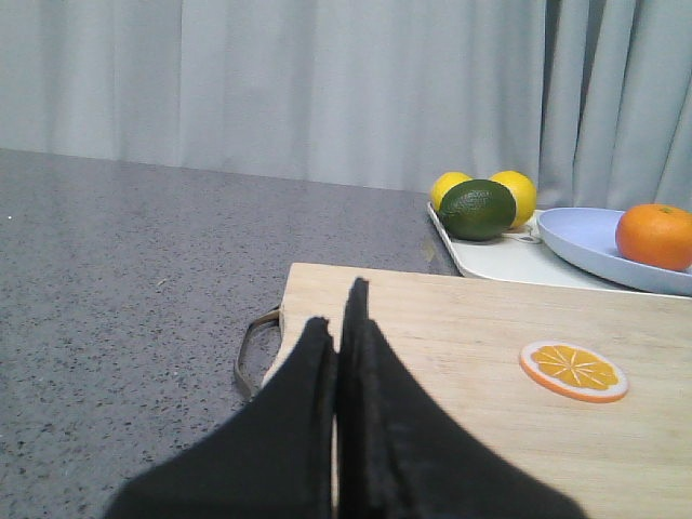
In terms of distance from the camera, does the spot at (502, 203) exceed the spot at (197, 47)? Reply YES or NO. NO
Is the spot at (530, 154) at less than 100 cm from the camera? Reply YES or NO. YES
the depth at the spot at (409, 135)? 75.5 cm
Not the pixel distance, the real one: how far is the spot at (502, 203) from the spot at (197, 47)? 43.8 cm
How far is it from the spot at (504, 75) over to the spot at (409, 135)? 15.0 cm
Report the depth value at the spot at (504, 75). 72.7 cm
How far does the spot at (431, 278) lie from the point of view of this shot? 41.9 cm
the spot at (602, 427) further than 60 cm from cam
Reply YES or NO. NO
